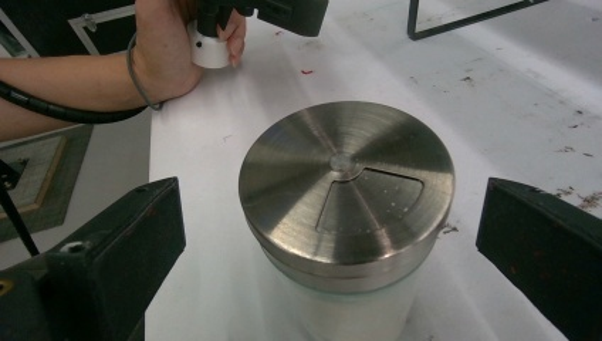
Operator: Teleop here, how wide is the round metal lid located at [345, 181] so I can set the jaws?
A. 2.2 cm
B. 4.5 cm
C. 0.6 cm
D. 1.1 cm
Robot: B.
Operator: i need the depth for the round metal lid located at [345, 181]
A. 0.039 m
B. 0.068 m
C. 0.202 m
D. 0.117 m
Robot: B.
